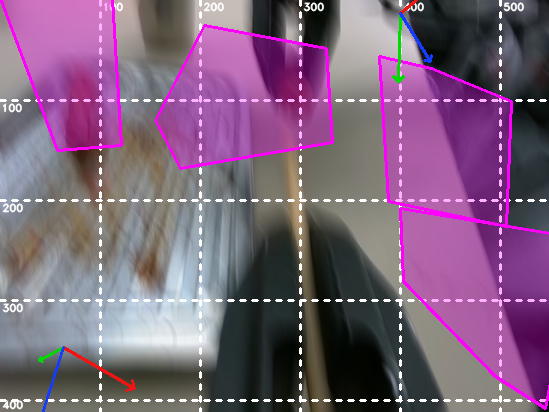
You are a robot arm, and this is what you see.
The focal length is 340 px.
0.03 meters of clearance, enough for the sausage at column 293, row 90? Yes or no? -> Yes
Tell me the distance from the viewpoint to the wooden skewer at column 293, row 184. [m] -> 0.13
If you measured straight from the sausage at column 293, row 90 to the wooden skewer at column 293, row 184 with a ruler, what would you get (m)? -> 0.05
